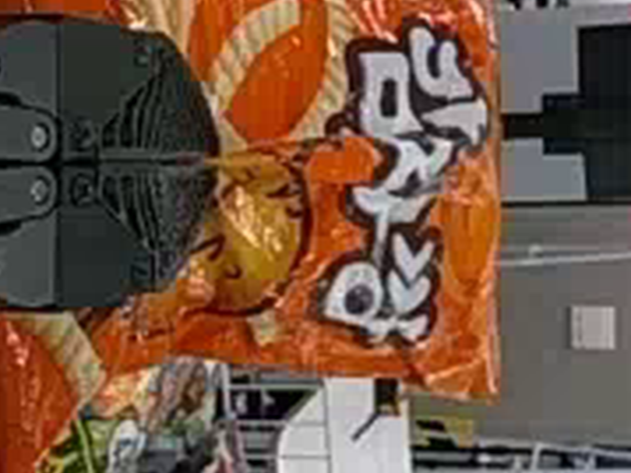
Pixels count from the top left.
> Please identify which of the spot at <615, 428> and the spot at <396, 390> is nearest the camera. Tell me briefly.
It looks like the spot at <396, 390> is nearer.
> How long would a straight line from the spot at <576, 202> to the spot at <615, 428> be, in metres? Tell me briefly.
Straight line: 0.65 m.
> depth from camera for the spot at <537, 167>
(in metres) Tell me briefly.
About 2.07 m.
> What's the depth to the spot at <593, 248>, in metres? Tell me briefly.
It's 2.04 m away.
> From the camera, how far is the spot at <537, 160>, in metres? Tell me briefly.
It's 2.07 m away.
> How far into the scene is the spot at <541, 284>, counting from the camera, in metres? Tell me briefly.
2.10 m.
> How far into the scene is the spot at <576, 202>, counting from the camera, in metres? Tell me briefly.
Estimated at 2.04 m.
